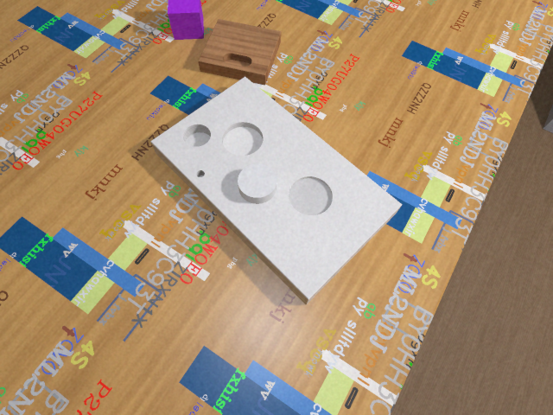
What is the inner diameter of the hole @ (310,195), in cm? 4 centimetres
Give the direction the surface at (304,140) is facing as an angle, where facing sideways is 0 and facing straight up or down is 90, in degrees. 90°
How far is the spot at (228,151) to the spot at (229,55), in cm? 13 centimetres
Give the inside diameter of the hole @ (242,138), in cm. 4 centimetres
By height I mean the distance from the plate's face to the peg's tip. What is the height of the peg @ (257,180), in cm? 1 centimetre
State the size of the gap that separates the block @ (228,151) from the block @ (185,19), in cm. 9 centimetres
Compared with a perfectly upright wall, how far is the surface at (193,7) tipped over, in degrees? 90°
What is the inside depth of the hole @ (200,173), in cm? 1 centimetre
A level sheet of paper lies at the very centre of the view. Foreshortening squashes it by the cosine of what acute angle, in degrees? 26°
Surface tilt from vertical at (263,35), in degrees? 90°
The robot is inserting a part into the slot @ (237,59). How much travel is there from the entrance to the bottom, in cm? 1 centimetre
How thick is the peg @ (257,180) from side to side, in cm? 3 centimetres
